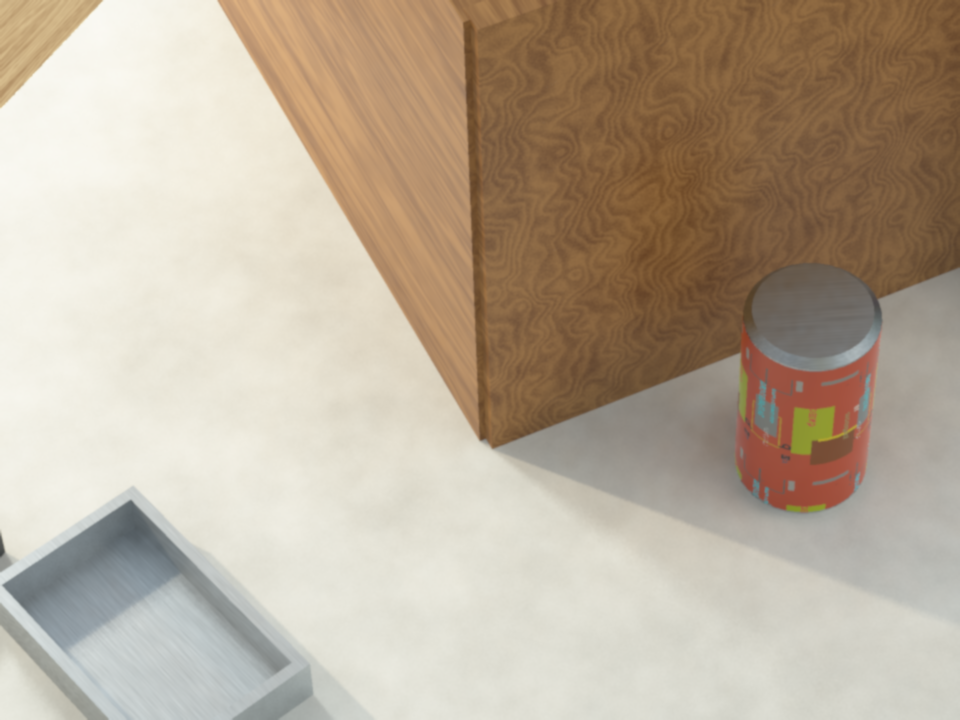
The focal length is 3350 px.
The spot at pixel 749,221 has a depth from the camera of 165 cm.
The can seen at 806,386 is at a depth of 158 cm.
The estimated depth of the spot at pixel 223,683 from the camera is 161 cm.
